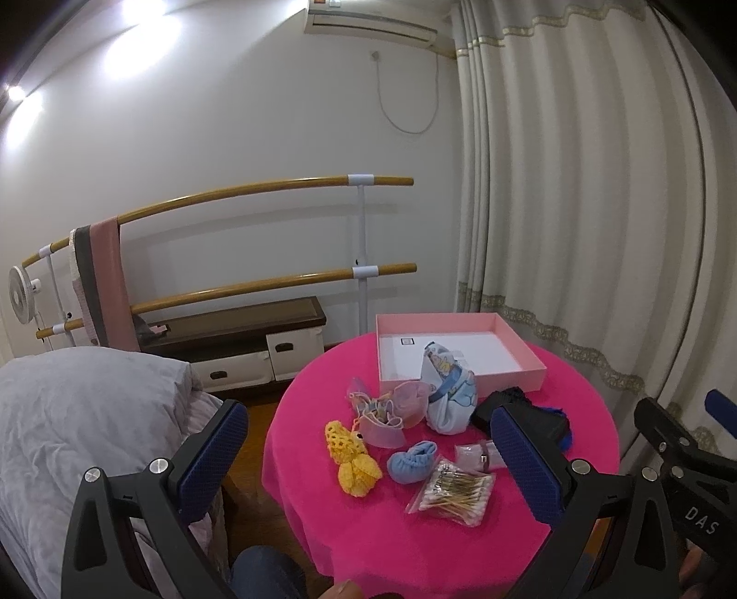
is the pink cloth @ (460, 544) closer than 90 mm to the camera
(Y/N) N.
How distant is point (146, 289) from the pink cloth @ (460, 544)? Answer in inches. It comes to 75.1 in.
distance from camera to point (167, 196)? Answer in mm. I'd estimate 1209 mm.
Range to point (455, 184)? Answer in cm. Approximately 153.4 cm.
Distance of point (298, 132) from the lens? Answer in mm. It's roughly 1272 mm from the lens.
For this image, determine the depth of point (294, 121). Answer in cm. 123.9 cm, roughly.
